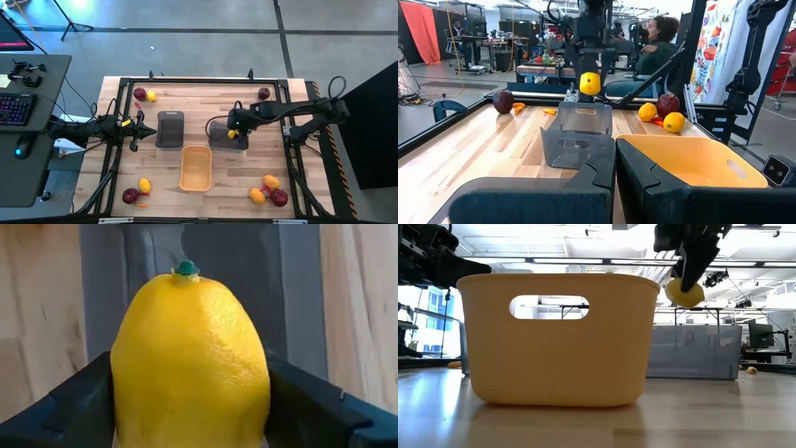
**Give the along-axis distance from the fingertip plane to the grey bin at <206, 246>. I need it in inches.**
6.4 in

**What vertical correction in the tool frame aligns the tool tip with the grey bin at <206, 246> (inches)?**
up by 0.5 in

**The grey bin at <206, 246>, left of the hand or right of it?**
right

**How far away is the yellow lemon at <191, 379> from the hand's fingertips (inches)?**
1.1 in

